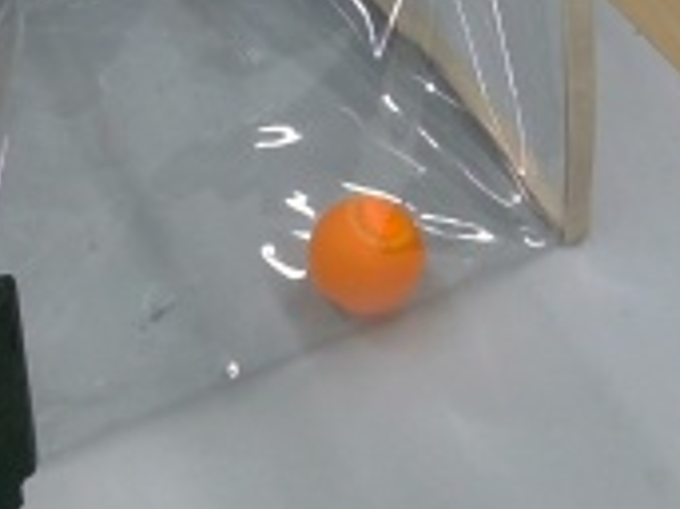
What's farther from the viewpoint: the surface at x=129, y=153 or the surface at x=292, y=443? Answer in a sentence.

Checking the surface at x=129, y=153 against the surface at x=292, y=443, the farther from the camera turns out to be the surface at x=129, y=153.

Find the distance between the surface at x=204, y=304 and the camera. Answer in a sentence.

Seen from the camera, the surface at x=204, y=304 lies at a depth of 30.6 centimeters.

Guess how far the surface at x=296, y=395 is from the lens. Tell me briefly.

The depth of the surface at x=296, y=395 is 29.0 centimeters.

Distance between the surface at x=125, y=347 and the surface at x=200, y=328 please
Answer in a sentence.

Taking depth into account, the surface at x=125, y=347 and the surface at x=200, y=328 are 2.6 centimeters apart.

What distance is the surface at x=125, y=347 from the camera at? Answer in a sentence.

Measured from the camera, the surface at x=125, y=347 is 29.4 centimeters away.

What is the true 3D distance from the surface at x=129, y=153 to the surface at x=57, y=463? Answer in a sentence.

The real-world distance between the surface at x=129, y=153 and the surface at x=57, y=463 is approximately 12.6 centimeters.

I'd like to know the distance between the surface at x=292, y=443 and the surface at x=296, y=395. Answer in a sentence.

The straight-line distance between the surface at x=292, y=443 and the surface at x=296, y=395 is 1.7 centimeters.

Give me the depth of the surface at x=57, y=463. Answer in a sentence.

By my estimate, the surface at x=57, y=463 is 27.0 centimeters from the camera.

